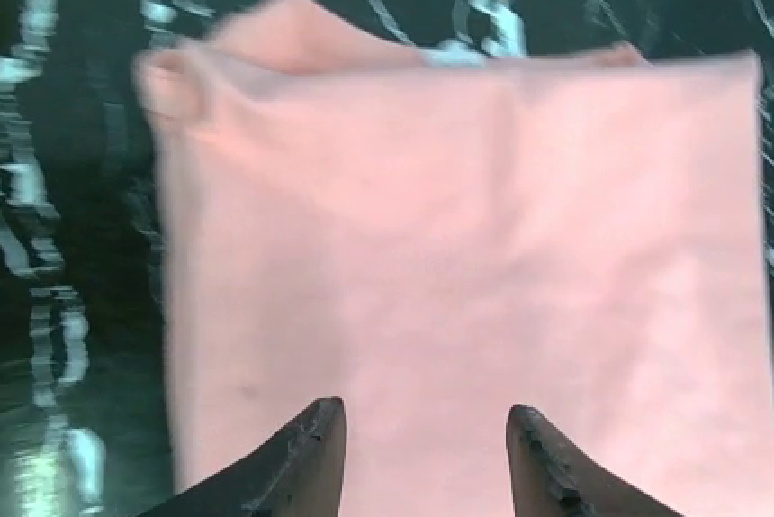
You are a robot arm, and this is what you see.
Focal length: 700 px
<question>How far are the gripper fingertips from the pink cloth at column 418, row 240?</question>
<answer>About 11.9 centimeters straight-line.</answer>
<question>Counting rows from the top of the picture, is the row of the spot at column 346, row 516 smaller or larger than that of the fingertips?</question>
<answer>The row number is larger for the spot at column 346, row 516.</answer>
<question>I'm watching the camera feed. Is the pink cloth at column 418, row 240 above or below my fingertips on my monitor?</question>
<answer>In the image, the pink cloth at column 418, row 240 is above the fingertips.</answer>
